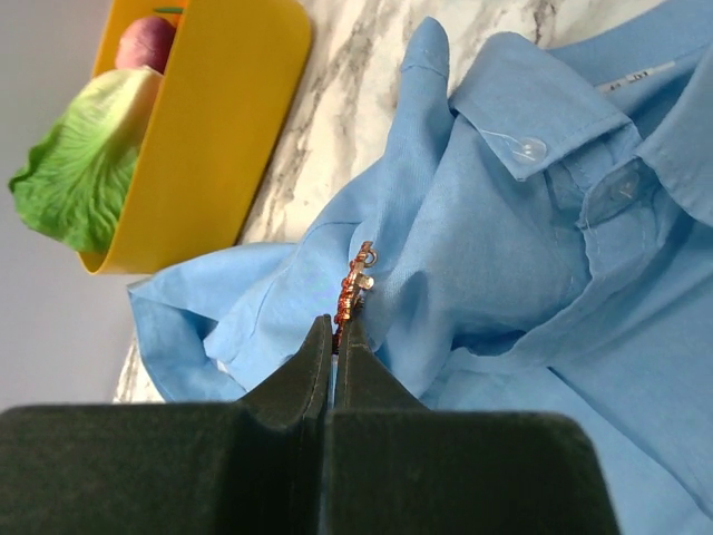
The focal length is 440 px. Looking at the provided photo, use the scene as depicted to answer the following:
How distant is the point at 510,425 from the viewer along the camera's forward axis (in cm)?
3.3

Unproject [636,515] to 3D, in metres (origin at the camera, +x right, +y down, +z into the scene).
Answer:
(0.117, 0.103, 0.183)

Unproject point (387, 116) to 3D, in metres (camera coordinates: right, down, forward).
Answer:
(0.021, -0.116, 0.323)

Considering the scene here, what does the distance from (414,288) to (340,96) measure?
257 mm

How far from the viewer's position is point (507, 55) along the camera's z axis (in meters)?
0.177

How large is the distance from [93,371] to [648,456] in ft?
2.167

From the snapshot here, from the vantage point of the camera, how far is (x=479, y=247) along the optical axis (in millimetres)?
157

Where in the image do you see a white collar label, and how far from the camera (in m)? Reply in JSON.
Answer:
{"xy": [635, 78], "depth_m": 0.198}

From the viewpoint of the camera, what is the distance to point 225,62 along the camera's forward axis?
13.56 inches

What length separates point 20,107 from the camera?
1.414 feet

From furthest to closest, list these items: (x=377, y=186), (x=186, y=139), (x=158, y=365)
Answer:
(x=158, y=365) > (x=186, y=139) > (x=377, y=186)

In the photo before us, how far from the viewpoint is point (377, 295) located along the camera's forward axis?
15.5cm

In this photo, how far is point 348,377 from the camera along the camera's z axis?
0.092m

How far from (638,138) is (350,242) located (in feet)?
0.372

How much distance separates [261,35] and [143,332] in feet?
0.933

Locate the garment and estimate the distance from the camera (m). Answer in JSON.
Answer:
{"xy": [524, 268], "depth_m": 0.162}

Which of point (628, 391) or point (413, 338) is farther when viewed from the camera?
point (628, 391)

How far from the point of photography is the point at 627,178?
0.151 meters

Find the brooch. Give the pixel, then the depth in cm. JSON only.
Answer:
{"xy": [354, 288], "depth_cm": 14.0}

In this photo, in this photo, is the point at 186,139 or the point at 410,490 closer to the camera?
the point at 410,490
